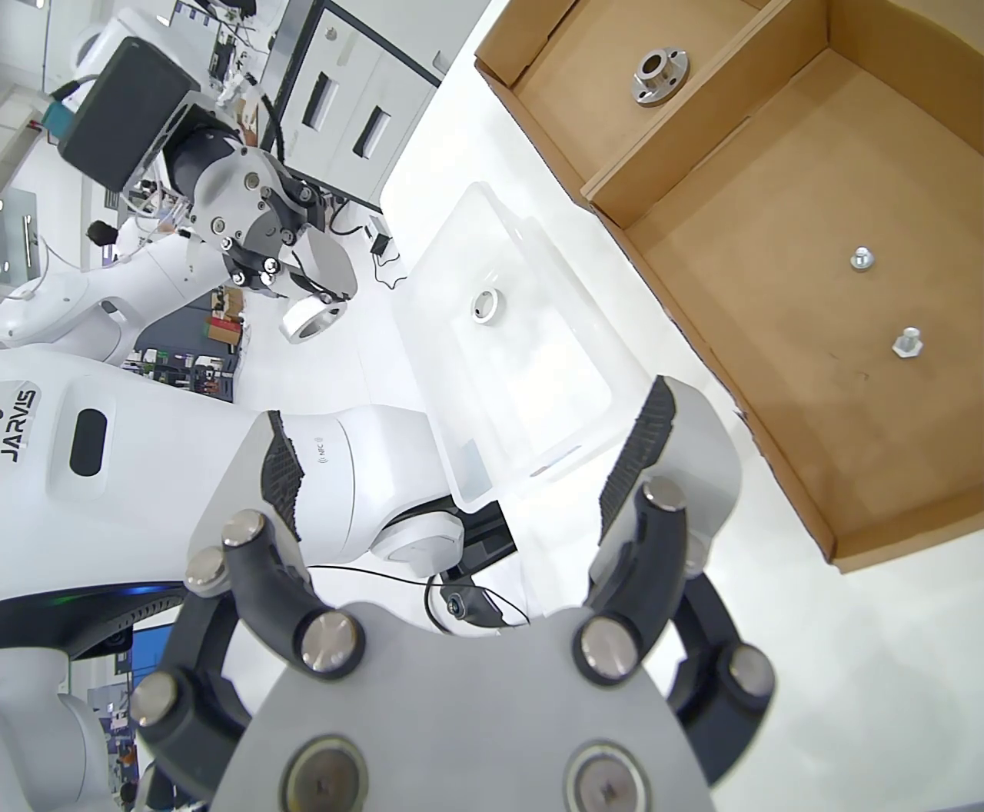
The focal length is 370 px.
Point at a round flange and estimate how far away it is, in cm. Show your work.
Location: (659, 78)
Endpoints: (641, 105), (677, 47)
Size in pixels = sqrt((677 - 641)^2 + (105 - 47)^2) = 68 px
True size: about 6.1 cm
Distance = focal length * true size / size in pixels = 370 * 6.1 / 68 = 33.2 cm
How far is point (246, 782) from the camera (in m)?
0.044
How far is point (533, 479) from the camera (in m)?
0.419
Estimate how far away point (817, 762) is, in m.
0.214
